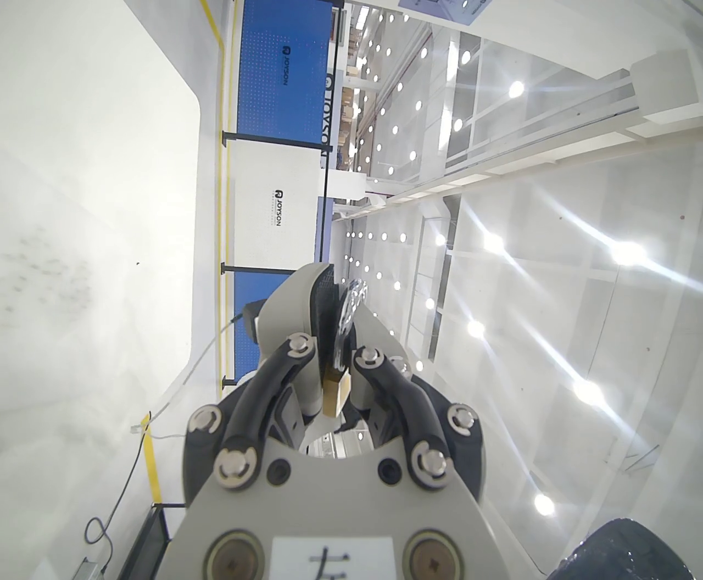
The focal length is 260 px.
[request] Taking 7.7 m as the threshold, is the surface at 564,86 beyond it from the camera? Answer in JSON.
[reply] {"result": false}
[request] How far does the surface at 551,424 lie from the point of view of this shot, in metres? Round it. Answer in JSON.
[reply] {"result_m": 3.6}
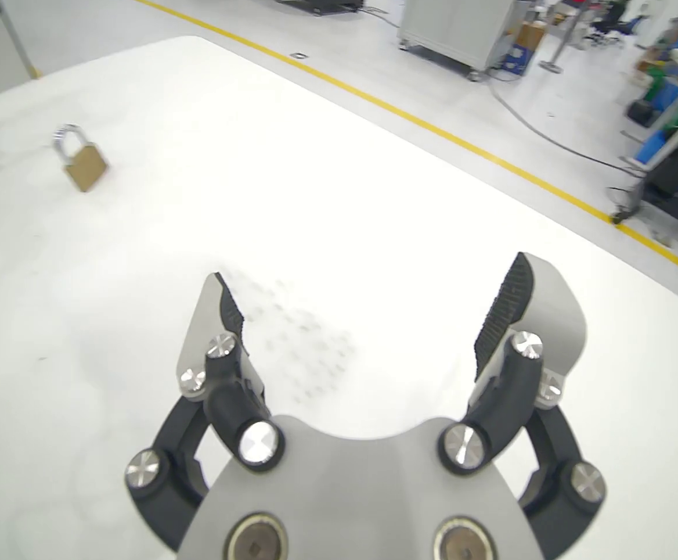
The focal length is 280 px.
[request] Taking 0.4 m as the threshold, is the surface at 495,234 beyond it from the camera? Answer in JSON.
[reply] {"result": false}
[request] How far does the surface at 653,198 lie from the point of view of this shot, in metres? Round it. Answer in JSON.
[reply] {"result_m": 1.4}
